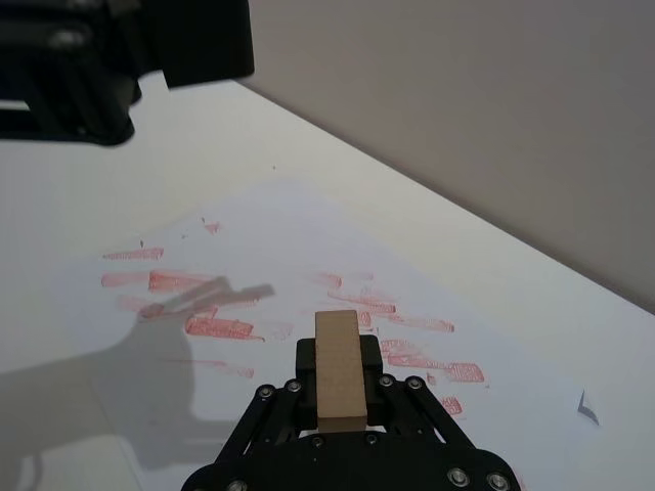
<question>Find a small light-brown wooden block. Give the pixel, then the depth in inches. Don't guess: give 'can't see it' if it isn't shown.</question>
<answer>(338, 366), 5.8 inches</answer>
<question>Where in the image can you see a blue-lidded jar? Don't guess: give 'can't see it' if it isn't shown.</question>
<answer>can't see it</answer>
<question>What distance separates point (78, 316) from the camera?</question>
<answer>9.9 inches</answer>
